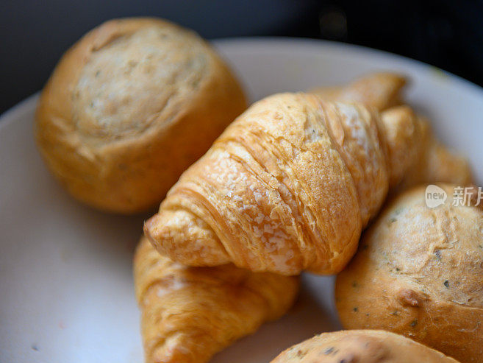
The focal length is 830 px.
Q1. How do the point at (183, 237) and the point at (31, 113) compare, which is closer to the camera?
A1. The point at (183, 237).

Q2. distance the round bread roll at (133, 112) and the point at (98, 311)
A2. 7.4 cm.

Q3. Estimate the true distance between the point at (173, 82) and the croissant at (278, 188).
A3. 6.8 cm.

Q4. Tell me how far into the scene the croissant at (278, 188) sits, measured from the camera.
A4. 26.4 cm.

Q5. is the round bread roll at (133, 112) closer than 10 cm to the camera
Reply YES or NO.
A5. NO.

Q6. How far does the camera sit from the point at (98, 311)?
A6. 30.3 cm.

